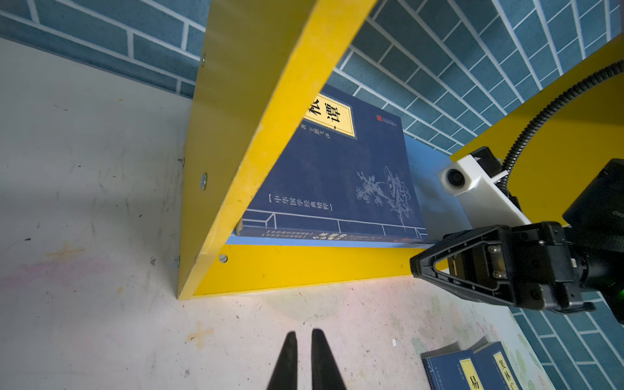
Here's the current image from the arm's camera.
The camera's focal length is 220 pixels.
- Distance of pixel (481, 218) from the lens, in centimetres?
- Maybe 21.8 centimetres.
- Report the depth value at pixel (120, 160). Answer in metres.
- Approximately 0.257 metres.
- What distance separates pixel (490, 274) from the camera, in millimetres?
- The depth is 185 millimetres.
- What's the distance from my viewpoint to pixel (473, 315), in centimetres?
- Pixel (473, 315) sits about 51.0 centimetres away.
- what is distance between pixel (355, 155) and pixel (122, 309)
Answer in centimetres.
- That's roughly 24.4 centimetres.
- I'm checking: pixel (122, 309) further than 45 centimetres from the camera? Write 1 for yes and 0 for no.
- 0
